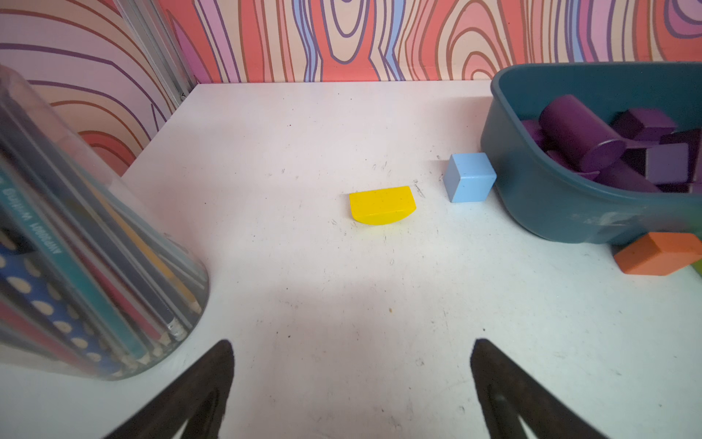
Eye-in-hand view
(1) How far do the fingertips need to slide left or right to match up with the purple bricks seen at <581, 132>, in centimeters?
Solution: right 17.5 centimeters
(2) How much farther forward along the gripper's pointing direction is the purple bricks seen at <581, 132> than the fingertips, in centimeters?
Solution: 13.1 centimeters
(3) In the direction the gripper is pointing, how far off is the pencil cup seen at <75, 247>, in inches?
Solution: 0.9 inches
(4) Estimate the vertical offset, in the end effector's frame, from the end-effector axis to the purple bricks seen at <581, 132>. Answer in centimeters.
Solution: up 5.6 centimeters
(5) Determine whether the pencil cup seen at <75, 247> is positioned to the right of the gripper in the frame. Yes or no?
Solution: no
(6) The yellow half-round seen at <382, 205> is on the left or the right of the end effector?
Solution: right
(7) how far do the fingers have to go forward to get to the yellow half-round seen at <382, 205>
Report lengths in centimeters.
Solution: 12.2 centimeters
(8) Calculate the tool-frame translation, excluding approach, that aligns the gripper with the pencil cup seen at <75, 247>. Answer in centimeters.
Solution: left 11.5 centimeters; up 3.1 centimeters
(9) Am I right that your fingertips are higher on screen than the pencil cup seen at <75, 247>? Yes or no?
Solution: no
